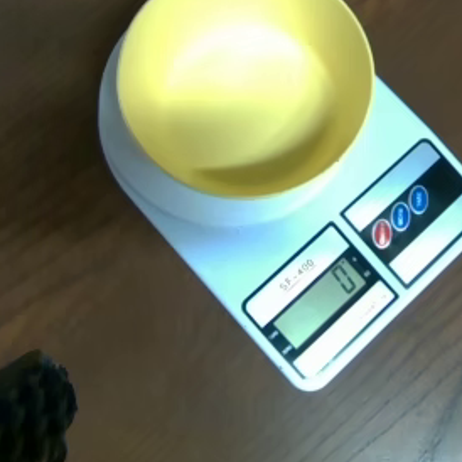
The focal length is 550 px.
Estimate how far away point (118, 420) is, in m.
0.29
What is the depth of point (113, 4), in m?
0.35
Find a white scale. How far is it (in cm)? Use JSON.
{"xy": [317, 260], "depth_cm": 29.8}
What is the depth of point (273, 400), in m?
0.30
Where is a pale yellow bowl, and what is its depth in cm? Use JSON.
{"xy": [245, 71], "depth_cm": 29.8}
